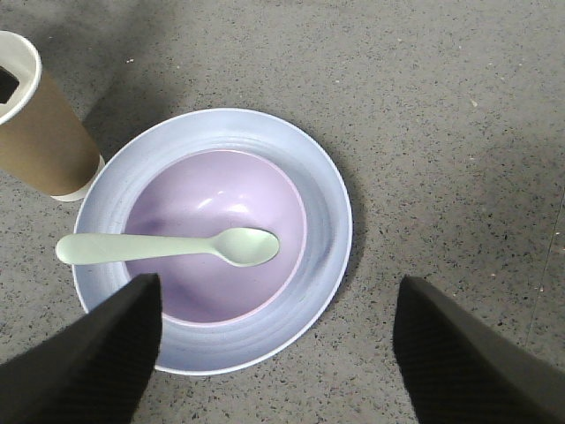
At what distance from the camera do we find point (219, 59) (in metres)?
0.463

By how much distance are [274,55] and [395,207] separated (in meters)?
0.209

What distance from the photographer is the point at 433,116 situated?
405mm

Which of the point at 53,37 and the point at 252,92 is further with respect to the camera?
the point at 53,37

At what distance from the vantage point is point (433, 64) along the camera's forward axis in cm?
43.4

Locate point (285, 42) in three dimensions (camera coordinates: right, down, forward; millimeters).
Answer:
(5, -164, 466)

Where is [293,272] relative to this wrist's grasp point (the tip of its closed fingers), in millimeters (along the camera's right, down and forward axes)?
(8, 19, 167)

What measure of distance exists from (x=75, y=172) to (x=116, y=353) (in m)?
0.313

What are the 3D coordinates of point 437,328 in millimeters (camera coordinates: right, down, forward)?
(34, 28, 95)

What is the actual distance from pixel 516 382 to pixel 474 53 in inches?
16.99

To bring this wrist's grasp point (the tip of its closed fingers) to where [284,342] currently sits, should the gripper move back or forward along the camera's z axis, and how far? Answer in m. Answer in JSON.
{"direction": "forward", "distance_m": 0.181}

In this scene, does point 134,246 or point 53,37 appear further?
point 53,37

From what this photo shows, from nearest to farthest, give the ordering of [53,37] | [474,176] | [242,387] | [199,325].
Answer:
1. [199,325]
2. [242,387]
3. [474,176]
4. [53,37]

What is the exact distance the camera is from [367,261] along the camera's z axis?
0.346 meters

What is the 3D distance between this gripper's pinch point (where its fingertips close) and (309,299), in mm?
209

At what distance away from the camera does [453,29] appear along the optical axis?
1.488 ft

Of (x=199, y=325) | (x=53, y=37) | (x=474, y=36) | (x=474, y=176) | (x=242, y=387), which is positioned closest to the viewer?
(x=199, y=325)

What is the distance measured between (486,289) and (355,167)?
0.142 m

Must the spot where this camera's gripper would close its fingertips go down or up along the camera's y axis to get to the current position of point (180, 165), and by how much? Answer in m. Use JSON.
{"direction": "up", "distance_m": 0.055}

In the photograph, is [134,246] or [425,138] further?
[425,138]

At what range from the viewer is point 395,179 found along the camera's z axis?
37.8 cm

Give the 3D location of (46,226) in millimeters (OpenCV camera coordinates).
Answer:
(-204, 25, 385)

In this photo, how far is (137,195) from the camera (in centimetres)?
32.3

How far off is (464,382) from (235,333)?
0.255 m

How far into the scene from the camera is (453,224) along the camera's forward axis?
35.4cm

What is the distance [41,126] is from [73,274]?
112 millimetres

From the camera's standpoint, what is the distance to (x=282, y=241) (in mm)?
341
